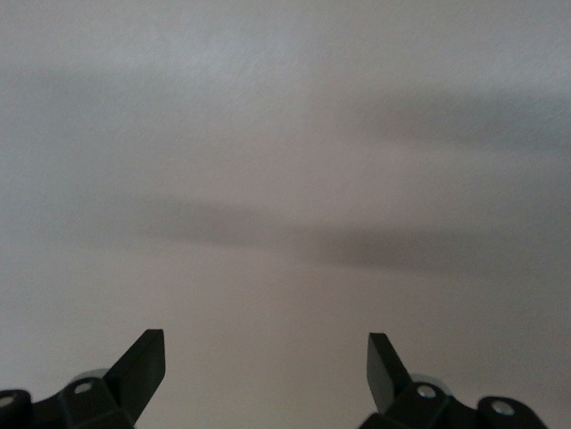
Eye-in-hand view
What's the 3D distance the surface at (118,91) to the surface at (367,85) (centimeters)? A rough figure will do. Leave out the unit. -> 19
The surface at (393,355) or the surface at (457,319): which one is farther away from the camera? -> surface at (457,319)
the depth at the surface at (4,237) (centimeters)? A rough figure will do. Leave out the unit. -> 33
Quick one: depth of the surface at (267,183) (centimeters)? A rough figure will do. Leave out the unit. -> 27
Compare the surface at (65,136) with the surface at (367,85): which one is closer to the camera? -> surface at (367,85)
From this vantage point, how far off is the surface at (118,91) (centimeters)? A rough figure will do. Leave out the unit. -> 26
